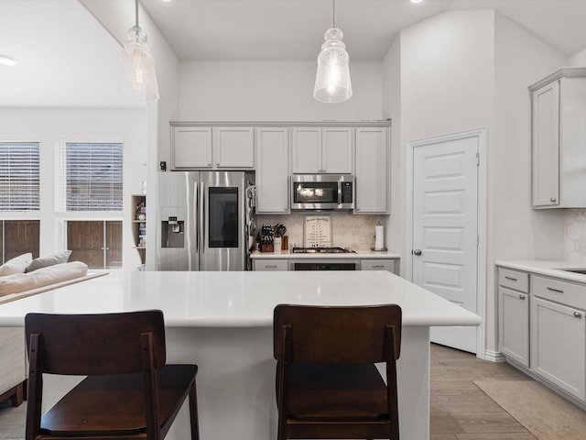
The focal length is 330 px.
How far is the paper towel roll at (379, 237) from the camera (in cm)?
389.1
